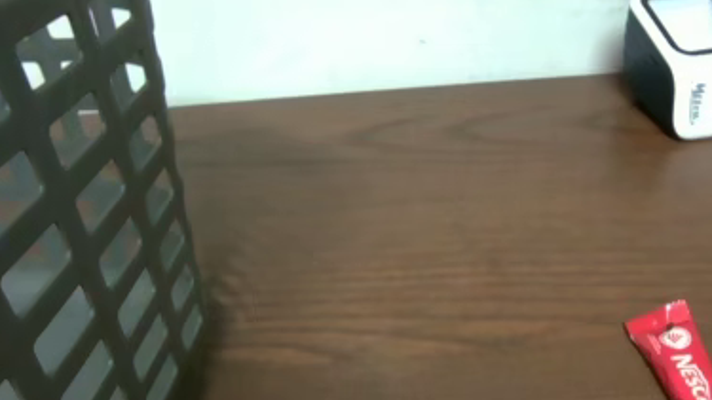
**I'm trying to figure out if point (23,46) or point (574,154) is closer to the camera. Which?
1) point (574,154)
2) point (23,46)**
2)

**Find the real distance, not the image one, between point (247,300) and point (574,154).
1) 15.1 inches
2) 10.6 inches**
2)

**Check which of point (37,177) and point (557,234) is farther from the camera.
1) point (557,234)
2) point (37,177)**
1)

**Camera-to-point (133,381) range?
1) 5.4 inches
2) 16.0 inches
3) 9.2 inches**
3)

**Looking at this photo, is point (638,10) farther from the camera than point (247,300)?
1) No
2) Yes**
2)

